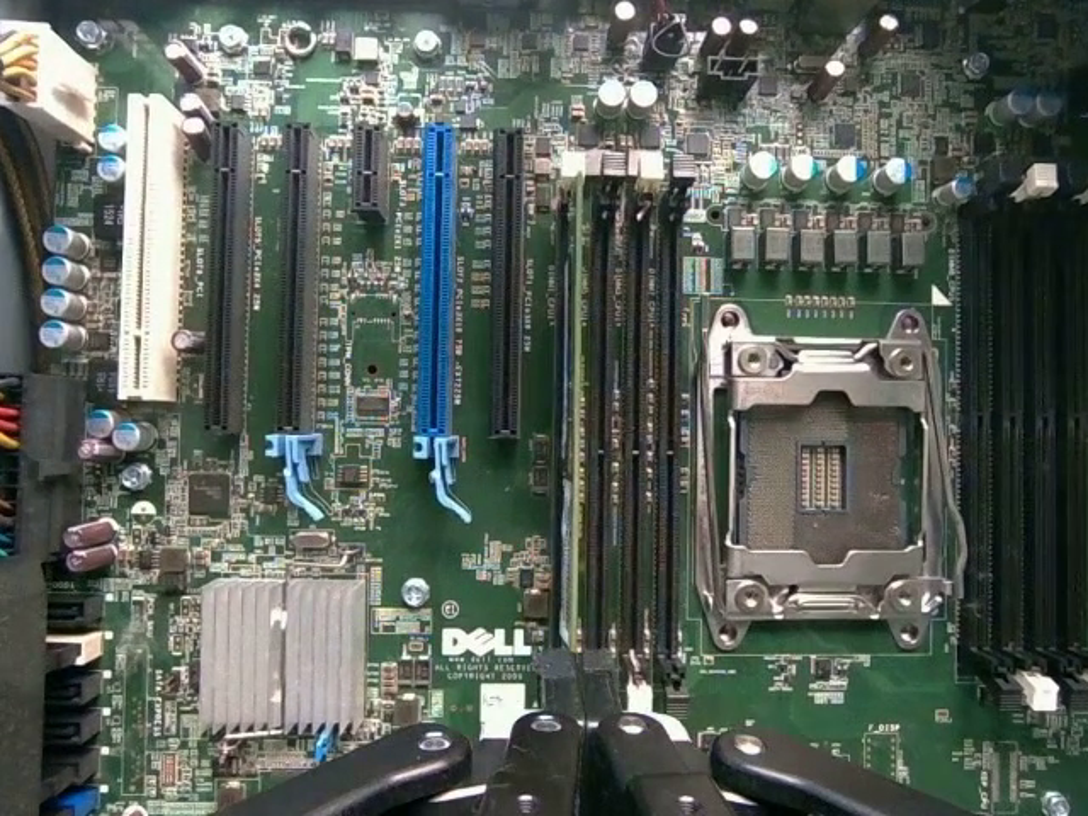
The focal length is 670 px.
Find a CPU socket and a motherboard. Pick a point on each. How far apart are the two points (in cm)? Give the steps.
CPU socket: pixel (821, 451), depth ≈ 20.1 cm
Motherboard: pixel (629, 335), depth ≈ 20.0 cm
Difference in the image plane ≈ 6.8 cm
Depth difference = 20.1 - 20.0 = 0.1 cm
Total distance = √(difference in the image plane² + depth difference²) = √(6.8² + 0.1²) = 6.8 cm
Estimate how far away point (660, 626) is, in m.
0.197
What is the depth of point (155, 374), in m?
0.187
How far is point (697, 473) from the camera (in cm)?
20.0
